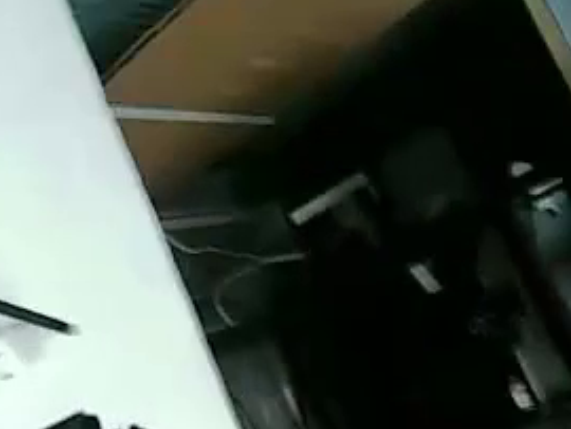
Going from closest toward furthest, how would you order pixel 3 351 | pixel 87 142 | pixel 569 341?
pixel 3 351 < pixel 87 142 < pixel 569 341

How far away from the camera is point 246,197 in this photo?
2.115 meters

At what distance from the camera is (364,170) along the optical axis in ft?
6.623

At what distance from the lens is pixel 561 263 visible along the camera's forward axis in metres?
1.411

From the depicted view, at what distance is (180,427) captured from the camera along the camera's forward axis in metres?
0.546

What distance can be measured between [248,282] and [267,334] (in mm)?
124

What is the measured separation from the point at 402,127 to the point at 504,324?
18.40 inches

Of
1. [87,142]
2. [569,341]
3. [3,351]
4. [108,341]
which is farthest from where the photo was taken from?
[569,341]

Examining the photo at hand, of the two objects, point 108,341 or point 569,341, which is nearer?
point 108,341

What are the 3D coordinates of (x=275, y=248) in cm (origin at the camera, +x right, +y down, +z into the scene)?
(-2.0, 7.4, 210.6)

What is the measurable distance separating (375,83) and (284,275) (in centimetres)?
44.9

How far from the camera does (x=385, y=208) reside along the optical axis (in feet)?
6.483

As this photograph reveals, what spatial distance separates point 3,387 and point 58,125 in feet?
0.640

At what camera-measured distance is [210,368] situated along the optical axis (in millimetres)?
592

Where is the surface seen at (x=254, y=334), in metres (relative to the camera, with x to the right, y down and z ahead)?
(-0.059, 0.239, 1.897)

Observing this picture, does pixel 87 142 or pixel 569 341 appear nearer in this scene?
pixel 87 142

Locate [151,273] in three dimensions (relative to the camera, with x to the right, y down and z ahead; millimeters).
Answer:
(-84, 36, 593)

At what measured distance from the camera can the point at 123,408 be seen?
1.698 feet

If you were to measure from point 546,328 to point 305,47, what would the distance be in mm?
588

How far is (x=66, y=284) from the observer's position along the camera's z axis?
20.91 inches

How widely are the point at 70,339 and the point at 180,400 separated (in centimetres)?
8.3

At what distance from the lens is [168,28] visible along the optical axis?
134.1 centimetres
